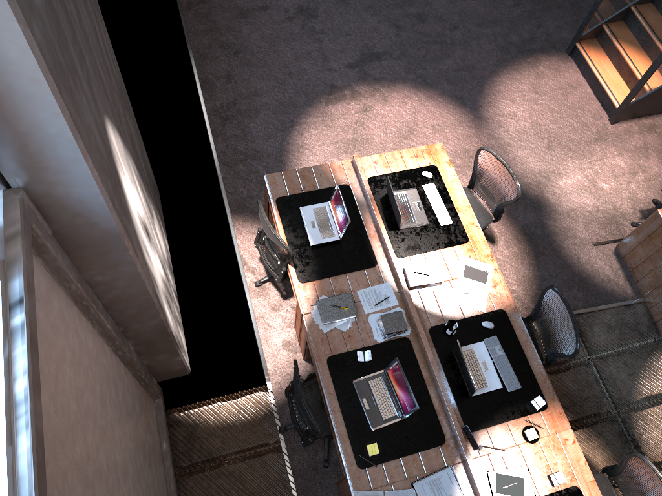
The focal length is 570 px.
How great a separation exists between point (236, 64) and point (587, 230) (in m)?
4.32

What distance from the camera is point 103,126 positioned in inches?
108

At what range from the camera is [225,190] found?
5861 millimetres

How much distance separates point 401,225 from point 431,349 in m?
1.11

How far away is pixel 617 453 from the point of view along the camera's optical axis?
500cm

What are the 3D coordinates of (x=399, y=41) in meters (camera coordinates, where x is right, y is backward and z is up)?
(0.84, -7.09, 2.55)

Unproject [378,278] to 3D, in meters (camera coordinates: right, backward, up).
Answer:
(0.39, -4.75, -0.25)

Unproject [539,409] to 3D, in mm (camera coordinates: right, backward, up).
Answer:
(1583, -4354, -1230)

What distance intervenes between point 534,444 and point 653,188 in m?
3.67

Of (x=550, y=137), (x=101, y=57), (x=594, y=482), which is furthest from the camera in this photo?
(x=550, y=137)

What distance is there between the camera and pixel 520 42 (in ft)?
23.9

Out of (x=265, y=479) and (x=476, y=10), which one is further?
(x=476, y=10)

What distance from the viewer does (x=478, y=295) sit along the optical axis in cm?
475

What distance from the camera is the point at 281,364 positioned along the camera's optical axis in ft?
16.7

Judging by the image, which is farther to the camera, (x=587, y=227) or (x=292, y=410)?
(x=587, y=227)

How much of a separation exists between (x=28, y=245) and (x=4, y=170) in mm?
285

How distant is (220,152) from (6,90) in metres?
4.34

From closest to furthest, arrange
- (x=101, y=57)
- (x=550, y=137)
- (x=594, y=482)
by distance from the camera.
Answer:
1. (x=101, y=57)
2. (x=594, y=482)
3. (x=550, y=137)

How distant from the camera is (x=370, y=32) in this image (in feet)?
23.3

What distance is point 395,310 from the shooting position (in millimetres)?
4631

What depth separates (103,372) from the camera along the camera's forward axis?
124 inches

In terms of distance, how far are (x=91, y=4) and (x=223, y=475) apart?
355 centimetres

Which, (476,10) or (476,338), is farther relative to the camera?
(476,10)
